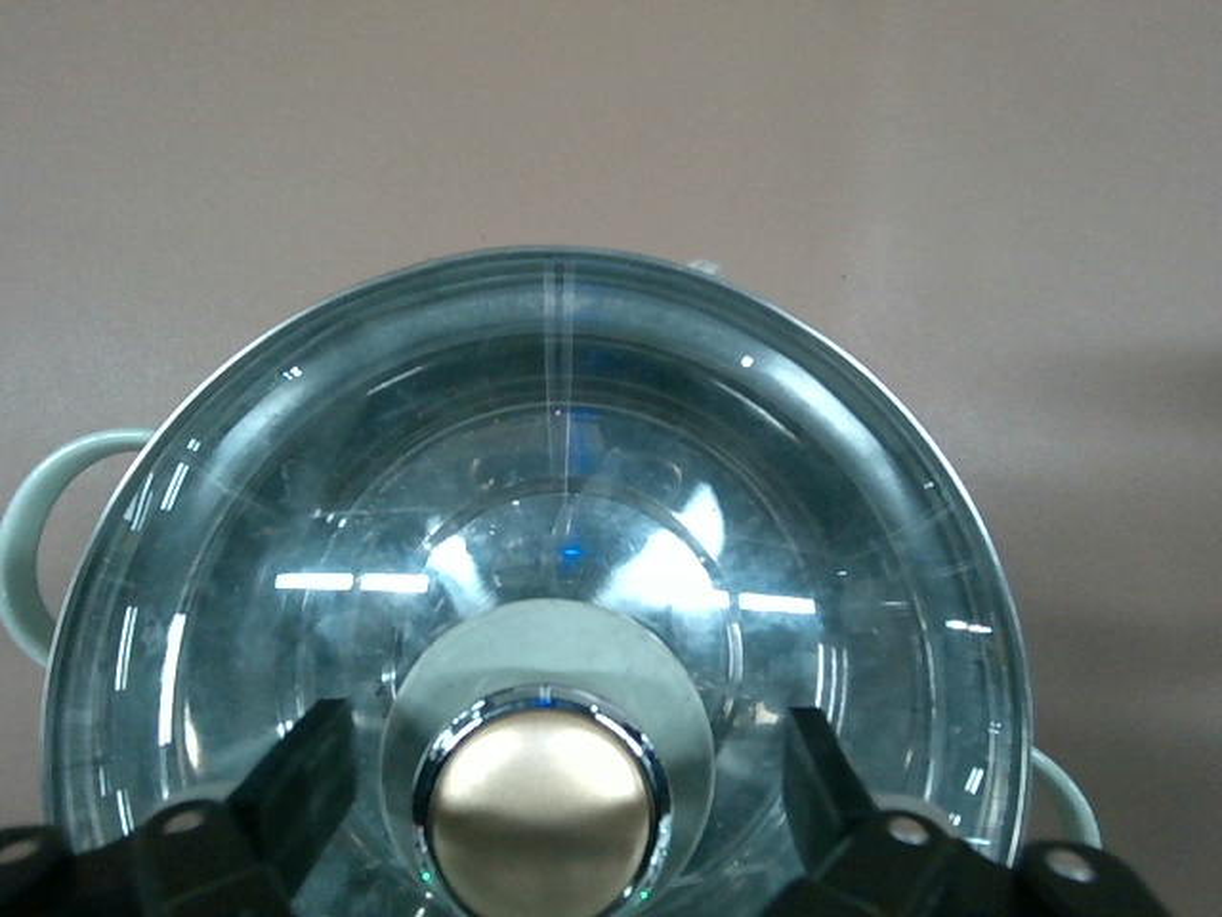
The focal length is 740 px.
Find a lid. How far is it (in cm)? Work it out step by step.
Location: (489, 459)
Endpoints: (77, 581), (1003, 581)
Size in the image = 1003 − 77 = 926 px
True size ≈ 22.3 cm
Depth = focal length × true size / size in the image = 740 × 22.3 / 926 = 17.8 cm
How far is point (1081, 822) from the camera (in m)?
0.196
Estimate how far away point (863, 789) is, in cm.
11.8
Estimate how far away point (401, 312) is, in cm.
18.0
